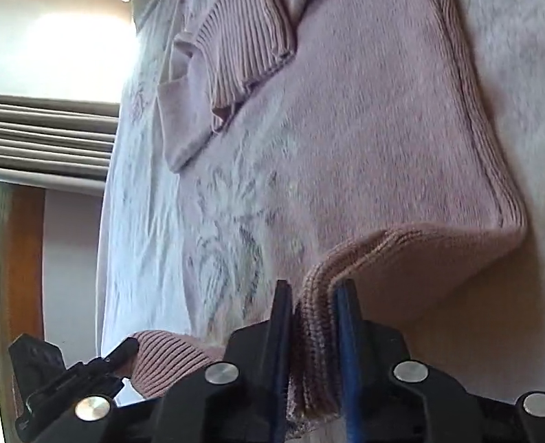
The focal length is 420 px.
1. Hey, which is nearer the camera, the spot at (x=128, y=285) or the spot at (x=14, y=19)? Answer in a sentence.
Comparing the spot at (x=128, y=285) with the spot at (x=14, y=19), the nearer to the camera is the spot at (x=128, y=285).
2. Is it more than 10 inches from the camera to the spot at (x=467, y=216)?
no
3. how far away is the spot at (x=370, y=139) from the camera in this shot
Answer in a sentence.
The estimated depth of the spot at (x=370, y=139) from the camera is 9.9 inches.
